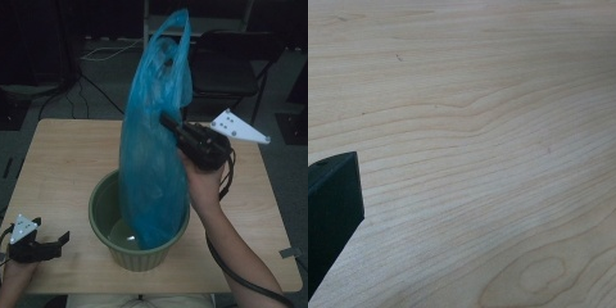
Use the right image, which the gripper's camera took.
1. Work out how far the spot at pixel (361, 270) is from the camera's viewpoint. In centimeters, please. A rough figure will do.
12 centimeters
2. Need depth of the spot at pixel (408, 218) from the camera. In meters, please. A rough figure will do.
0.14 meters
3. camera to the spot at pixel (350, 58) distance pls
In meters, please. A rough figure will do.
0.22 meters
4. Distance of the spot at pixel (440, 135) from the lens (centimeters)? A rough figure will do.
18 centimeters
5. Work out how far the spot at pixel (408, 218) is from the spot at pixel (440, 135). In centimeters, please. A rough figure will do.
6 centimeters
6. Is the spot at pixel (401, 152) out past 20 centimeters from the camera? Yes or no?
No
